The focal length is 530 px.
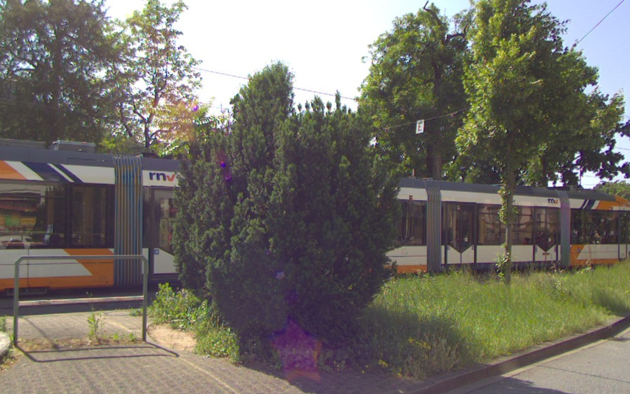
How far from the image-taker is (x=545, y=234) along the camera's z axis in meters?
22.7

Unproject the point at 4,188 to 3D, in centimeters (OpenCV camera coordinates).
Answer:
(-789, -23, 1275)

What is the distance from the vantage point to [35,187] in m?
13.1

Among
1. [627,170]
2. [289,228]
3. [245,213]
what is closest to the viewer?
[289,228]

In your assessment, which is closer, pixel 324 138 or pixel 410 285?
pixel 324 138

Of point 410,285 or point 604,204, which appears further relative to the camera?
point 604,204

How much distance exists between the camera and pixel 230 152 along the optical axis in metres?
6.76

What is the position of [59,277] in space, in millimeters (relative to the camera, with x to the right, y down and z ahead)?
(-5762, 1728, 11390)

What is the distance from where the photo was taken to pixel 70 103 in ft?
66.1

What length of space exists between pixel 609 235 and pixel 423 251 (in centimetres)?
1214

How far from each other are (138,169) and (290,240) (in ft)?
26.6

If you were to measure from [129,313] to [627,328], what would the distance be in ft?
26.0

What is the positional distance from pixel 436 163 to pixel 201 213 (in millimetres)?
29673

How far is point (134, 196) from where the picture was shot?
1256 centimetres

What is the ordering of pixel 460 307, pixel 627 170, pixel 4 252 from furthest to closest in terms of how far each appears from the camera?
pixel 627 170, pixel 4 252, pixel 460 307

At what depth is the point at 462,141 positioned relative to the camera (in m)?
12.6

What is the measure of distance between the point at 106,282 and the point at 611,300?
34.9 feet

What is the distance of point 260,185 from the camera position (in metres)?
5.98

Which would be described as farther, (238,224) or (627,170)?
(627,170)

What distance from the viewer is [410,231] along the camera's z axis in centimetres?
1836

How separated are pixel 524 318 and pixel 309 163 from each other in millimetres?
3946

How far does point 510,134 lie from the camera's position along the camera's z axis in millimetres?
11756

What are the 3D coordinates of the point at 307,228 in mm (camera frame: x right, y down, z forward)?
(-92, 333, 5845)
